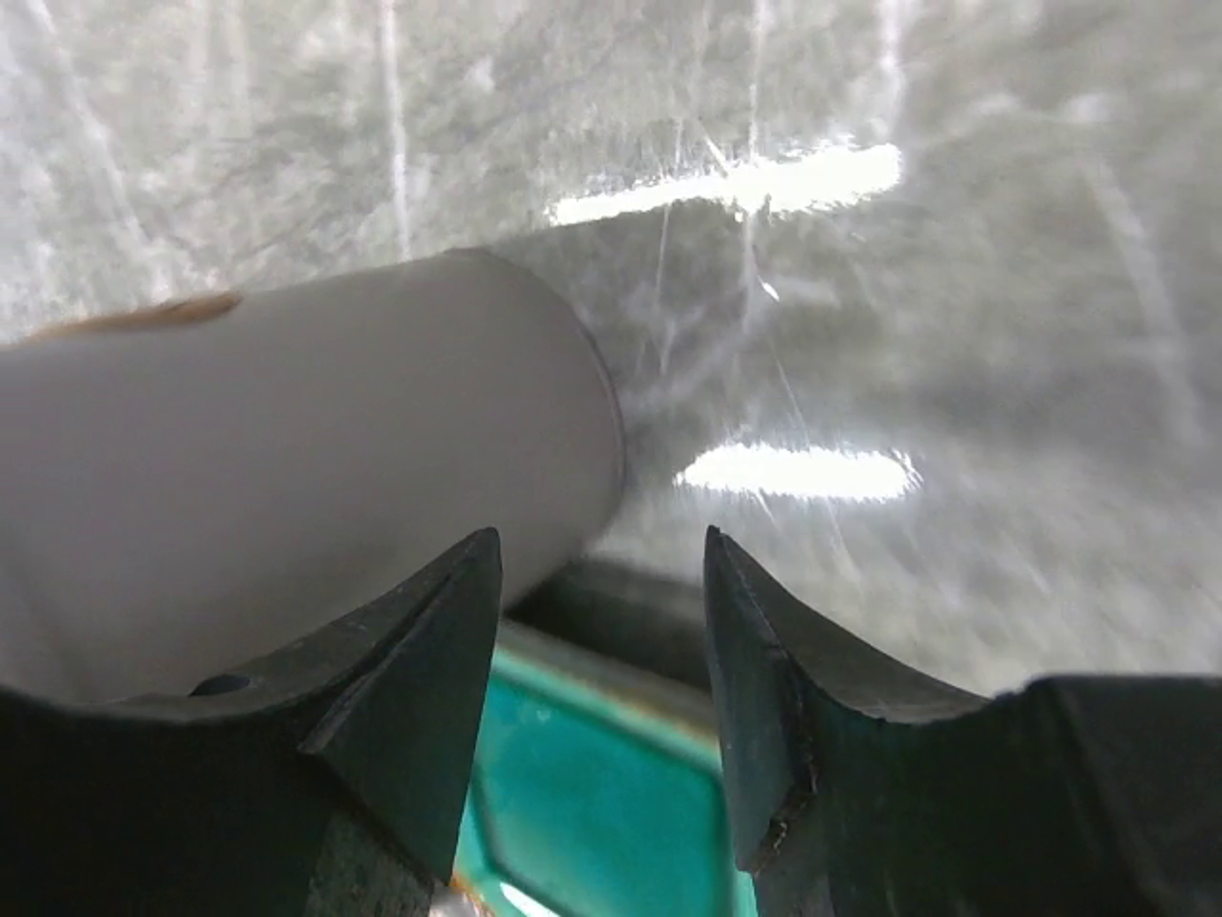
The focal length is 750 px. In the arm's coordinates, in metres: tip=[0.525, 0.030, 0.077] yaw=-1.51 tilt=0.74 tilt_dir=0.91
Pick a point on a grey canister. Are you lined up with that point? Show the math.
Grey canister: at (289, 476)
Spot straight below the gripper: (738, 450)
Offset right in the image ≈ -0.046 m
Offset up in the image ≈ 0.017 m (measured parallel to the ground, though from here the point appears below the landing spot)
Image right, in the arm's axes = (cos(yaw), sin(yaw)) = (cos(-1.51), sin(-1.51)) = (0.061, -0.998)
Image up, in the arm's axes = (-sin(yaw), cos(yaw)) = (0.998, 0.061)
Move = offset right · image right + offset up · image up = -0.046 · (0.061, -0.998) + 0.017 · (0.998, 0.061) = (0.014, 0.047) m
Target = tip + move = (0.525, 0.030) + (0.014, 0.047) = (0.539, 0.077) m
Length of the move = √(0.014² + 0.047²) = 0.049 m
Lined up (within 0.02 m)? 0.049 ≥ 0.02, so no
